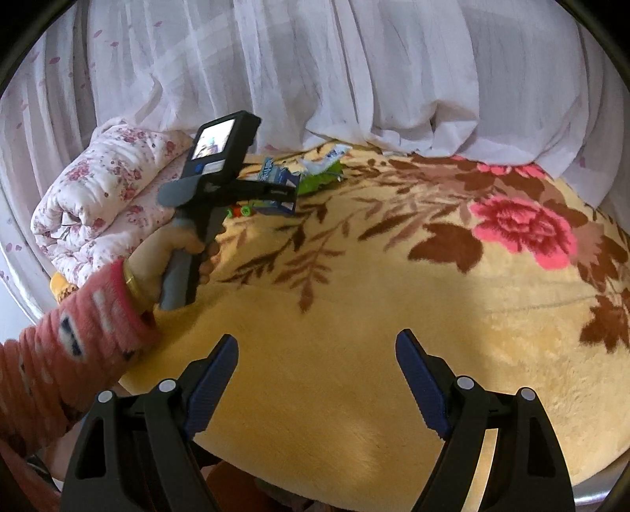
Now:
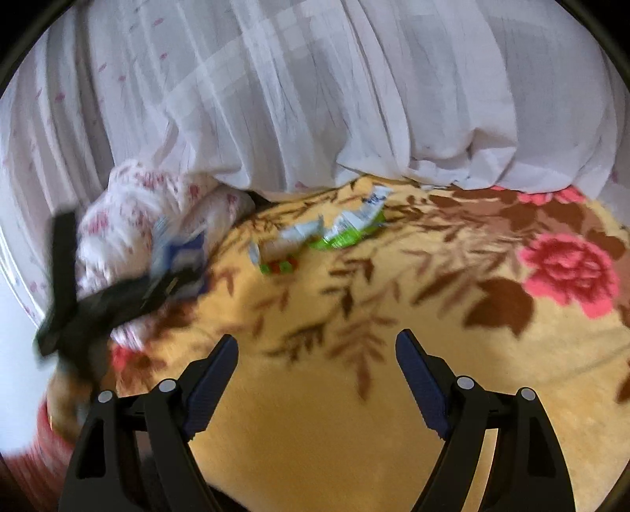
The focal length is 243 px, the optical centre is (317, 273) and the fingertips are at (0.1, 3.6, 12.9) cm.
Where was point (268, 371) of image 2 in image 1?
[220, 294]
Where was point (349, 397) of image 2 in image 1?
[291, 310]
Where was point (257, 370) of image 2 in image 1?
[211, 294]
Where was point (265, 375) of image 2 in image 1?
[217, 297]
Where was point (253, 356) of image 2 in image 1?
[208, 283]
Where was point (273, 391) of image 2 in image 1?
[221, 308]
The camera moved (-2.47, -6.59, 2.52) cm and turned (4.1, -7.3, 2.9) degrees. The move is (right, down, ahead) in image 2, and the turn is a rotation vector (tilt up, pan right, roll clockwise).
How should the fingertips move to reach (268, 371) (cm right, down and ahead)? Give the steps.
Same point in image 1: (220, 294)
Lens distortion: too large to triangulate
Depth by eye ≈ 26.5 cm
Right of the camera ≈ -5.7 cm
Down from the camera ≈ 11.6 cm
Offset = (right, down, depth) - fingertips = (-5.7, 11.6, 26.5) - (0.1, 3.6, 12.9) = (-5.8, 8.0, 13.6) cm
Would closing now pinch that exact spot? no
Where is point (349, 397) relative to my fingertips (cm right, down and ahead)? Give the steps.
Same point in image 1: (291, 310)
Lens distortion: too large to triangulate
Depth by eye ≈ 21.1 cm
Right of the camera ≈ 3.1 cm
Down from the camera ≈ 12.1 cm
Offset = (right, down, depth) - fingertips = (3.1, 12.1, 21.1) - (0.1, 3.6, 12.9) = (3.0, 8.5, 8.2) cm
Would closing now pinch that exact spot? no
